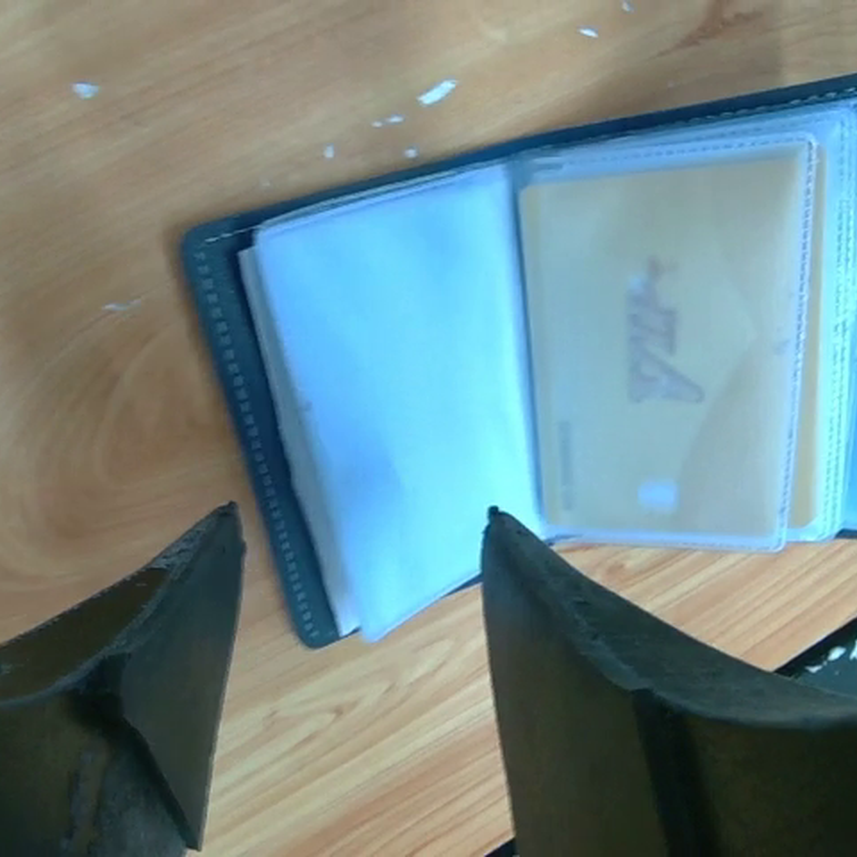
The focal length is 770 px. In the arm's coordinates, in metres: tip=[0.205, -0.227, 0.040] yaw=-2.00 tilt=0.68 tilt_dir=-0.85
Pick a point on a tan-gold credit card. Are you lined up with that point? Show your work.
Tan-gold credit card: pixel (668, 241)
Spot straight below the gripper: (336, 495)
Error right in the image ≈ 0.066 m
Error up in the image ≈ 0.053 m
Image right, in the arm's axes = (cos(yaw), sin(yaw)) = (cos(-2.00), sin(-2.00)) = (-0.416, -0.909)
Image up, in the arm's axes = (-sin(yaw), cos(yaw)) = (0.909, -0.416)
Move = error right × image right + error up × image up = 0.066 × (-0.416, -0.909) + 0.053 × (0.909, -0.416) = (0.021, -0.082) m
New position = tip + move = (0.205, -0.227) + (0.021, -0.082) = (0.226, -0.309) m
Length of the move = √(0.021² + (-0.082)²) = 0.085 m
Lined up (within 0.02 m)? 0.085 ≥ 0.02, so no
